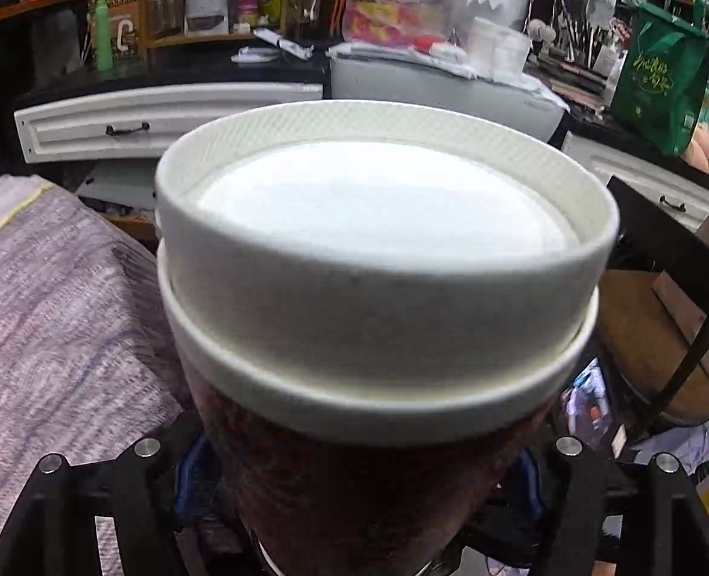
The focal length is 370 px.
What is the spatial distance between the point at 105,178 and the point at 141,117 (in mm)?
336

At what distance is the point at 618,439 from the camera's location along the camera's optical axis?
15.4 centimetres

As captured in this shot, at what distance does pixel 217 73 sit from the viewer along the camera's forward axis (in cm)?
54.8

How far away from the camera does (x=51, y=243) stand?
227 mm

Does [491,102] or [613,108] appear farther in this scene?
[613,108]

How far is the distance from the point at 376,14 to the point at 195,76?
0.34 metres

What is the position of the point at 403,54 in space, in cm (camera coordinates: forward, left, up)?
(50.1, -7.7, 37.0)

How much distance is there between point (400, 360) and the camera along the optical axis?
0.05 metres

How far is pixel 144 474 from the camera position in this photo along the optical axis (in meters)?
0.06

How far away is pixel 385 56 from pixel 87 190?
82.5 centimetres

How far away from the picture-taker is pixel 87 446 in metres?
0.13

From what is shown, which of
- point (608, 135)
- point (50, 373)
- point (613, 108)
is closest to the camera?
point (50, 373)

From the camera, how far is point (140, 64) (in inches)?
24.11

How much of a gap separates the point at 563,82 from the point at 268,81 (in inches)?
26.67

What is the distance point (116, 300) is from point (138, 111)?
0.58 metres

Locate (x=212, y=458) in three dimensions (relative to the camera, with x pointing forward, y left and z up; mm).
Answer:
(81, 36, -43)

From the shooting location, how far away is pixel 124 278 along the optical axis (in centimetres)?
22.4

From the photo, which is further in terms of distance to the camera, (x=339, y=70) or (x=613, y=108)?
(x=613, y=108)

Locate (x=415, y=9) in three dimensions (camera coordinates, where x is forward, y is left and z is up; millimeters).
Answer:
(520, -108, 496)

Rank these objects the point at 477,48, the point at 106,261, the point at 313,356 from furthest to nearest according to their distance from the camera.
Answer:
the point at 477,48, the point at 106,261, the point at 313,356

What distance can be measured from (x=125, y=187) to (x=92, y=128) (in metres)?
0.23

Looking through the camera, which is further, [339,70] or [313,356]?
[339,70]

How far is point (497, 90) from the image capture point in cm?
50.2
